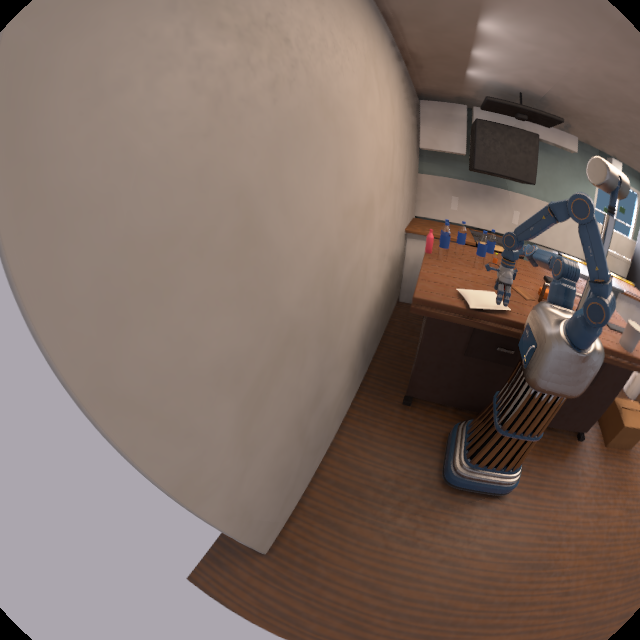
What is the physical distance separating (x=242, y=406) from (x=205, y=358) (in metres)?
0.197

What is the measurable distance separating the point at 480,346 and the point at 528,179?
219.8 centimetres

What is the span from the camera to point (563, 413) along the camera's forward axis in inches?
49.18

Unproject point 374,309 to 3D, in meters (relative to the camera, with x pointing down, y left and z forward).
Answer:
(-0.075, -0.391, 1.833)

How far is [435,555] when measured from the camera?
0.877 meters

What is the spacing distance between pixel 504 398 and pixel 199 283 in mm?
1362

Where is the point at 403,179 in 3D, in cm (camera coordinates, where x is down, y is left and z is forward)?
(-125.9, -74.8, 200.9)

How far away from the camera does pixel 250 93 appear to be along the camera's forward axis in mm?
341

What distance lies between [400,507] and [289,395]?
1060 mm

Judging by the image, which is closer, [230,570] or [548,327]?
[548,327]

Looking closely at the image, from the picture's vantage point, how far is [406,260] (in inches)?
112.18

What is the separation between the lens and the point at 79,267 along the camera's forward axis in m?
0.201

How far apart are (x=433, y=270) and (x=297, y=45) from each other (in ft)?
5.095

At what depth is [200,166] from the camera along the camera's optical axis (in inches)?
12.59

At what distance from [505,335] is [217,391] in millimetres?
1387

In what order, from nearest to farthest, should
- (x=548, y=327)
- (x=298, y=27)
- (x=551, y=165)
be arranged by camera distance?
(x=298, y=27) < (x=548, y=327) < (x=551, y=165)

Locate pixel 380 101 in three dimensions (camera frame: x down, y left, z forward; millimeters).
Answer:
(-1167, -323, 1014)

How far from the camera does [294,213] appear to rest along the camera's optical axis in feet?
1.970

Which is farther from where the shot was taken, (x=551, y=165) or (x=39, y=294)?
(x=551, y=165)

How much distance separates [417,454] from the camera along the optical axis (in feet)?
4.785

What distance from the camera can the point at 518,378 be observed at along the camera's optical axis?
0.939 meters

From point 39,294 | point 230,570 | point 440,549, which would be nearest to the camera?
point 39,294

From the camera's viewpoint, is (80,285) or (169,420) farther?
(169,420)
